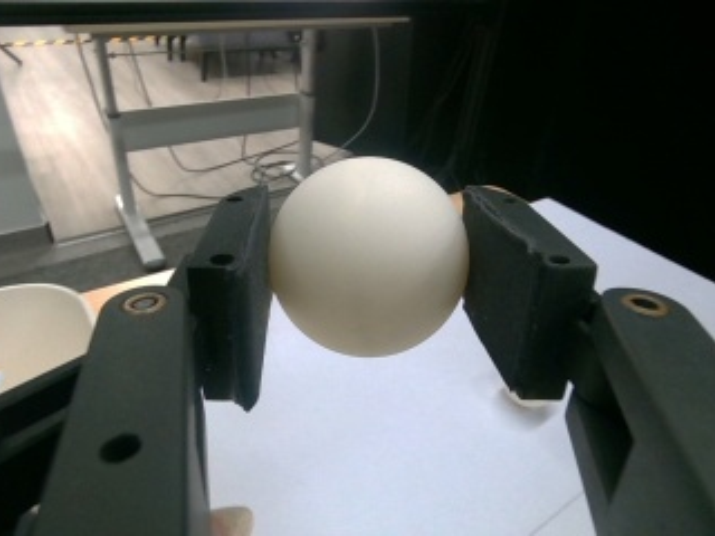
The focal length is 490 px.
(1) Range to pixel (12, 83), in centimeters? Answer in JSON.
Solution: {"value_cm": 315.8}
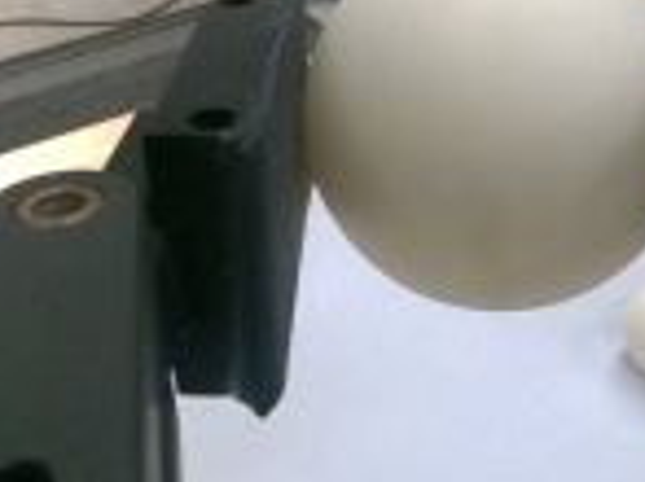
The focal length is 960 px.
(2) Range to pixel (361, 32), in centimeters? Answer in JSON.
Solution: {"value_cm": 10.5}
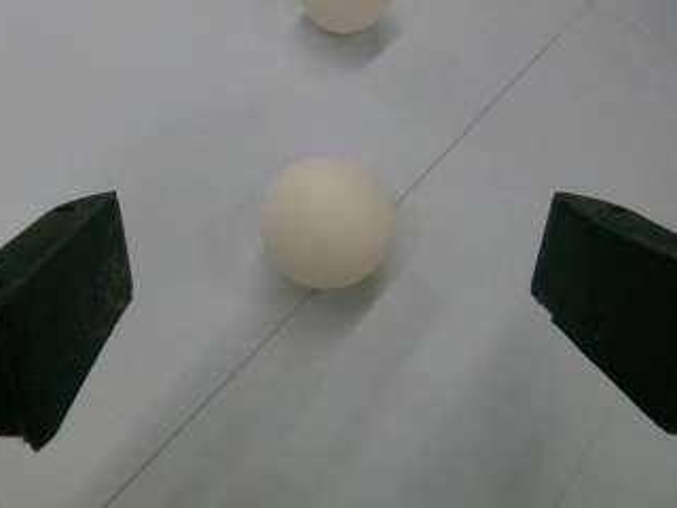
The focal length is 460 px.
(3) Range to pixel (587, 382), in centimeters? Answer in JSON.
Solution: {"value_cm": 14.8}
